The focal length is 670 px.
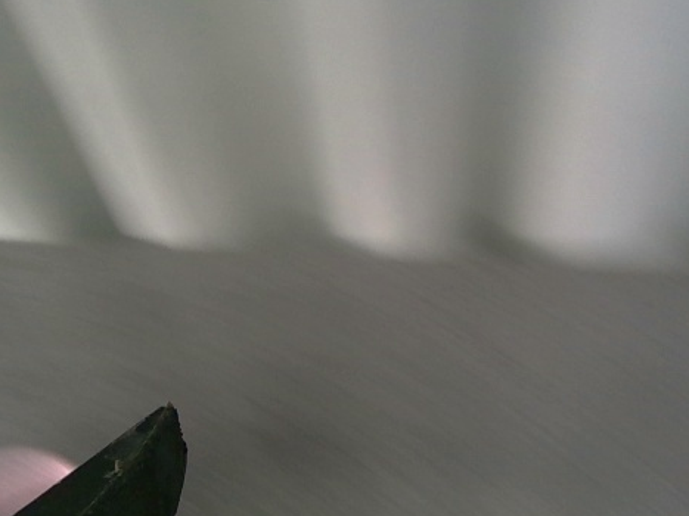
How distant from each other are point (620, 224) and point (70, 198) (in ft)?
1.420

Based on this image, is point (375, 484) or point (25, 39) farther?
point (25, 39)

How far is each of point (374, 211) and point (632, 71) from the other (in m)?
0.194

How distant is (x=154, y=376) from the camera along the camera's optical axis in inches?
17.65

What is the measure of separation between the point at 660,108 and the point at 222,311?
330 mm

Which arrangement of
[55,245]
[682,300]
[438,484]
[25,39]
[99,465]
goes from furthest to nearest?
[55,245] > [25,39] > [682,300] > [438,484] > [99,465]

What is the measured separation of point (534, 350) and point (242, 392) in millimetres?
189

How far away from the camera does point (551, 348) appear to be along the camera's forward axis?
41.7 centimetres

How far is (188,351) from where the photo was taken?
46.1 cm

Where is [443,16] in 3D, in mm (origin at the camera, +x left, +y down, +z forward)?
(-55, -159, 372)

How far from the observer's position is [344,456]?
1.243 ft

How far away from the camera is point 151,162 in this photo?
18.50 inches

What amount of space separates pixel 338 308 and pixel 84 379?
0.180 metres

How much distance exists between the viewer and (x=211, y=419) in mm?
413

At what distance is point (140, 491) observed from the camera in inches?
3.27

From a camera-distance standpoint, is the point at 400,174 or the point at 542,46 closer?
the point at 542,46

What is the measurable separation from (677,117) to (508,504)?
0.287m

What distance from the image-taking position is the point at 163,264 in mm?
538

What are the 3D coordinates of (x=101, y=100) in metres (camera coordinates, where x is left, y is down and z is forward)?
(0.150, -0.116, 0.428)

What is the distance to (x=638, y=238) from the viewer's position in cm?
47.5

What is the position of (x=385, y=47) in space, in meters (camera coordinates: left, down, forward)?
(-0.024, -0.139, 0.376)

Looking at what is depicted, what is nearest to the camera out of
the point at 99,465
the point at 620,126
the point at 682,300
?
the point at 99,465

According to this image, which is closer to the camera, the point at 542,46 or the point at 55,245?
the point at 542,46
